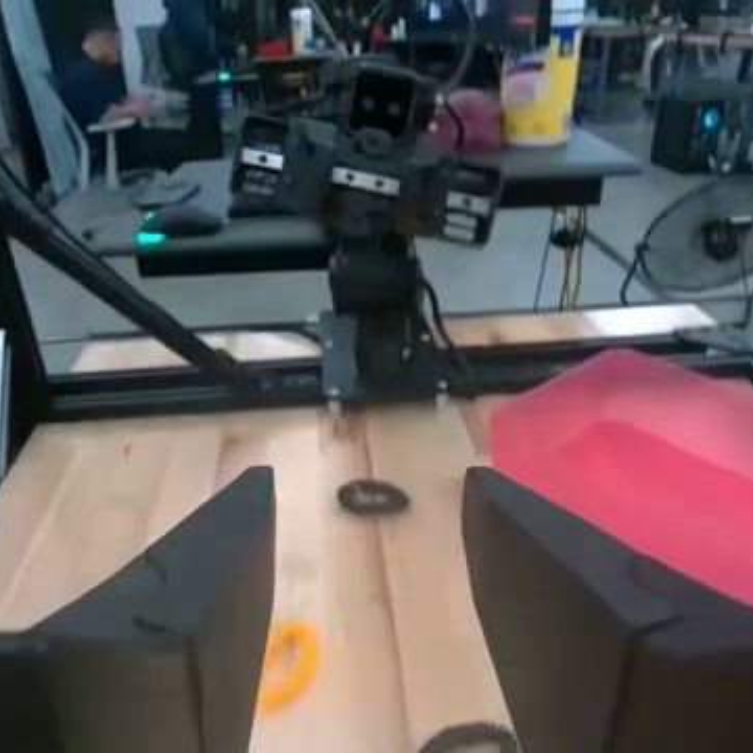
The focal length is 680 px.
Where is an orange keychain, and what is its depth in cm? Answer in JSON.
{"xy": [295, 634], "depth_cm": 44.0}
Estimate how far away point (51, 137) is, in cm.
439.8
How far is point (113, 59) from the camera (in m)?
4.127
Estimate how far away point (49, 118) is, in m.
4.347
